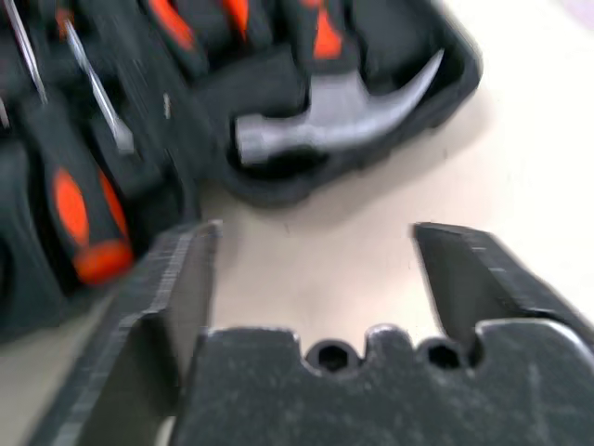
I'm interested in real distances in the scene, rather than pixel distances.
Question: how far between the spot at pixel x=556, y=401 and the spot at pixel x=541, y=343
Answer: 0.010 m

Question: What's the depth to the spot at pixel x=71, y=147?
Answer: 0.157 m

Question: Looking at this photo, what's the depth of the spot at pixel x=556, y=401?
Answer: 0.043 m

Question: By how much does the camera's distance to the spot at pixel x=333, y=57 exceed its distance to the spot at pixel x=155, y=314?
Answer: 0.111 m

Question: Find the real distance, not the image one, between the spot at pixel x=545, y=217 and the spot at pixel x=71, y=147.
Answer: 0.219 m

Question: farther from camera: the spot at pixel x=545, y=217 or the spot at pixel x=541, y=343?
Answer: The spot at pixel x=545, y=217

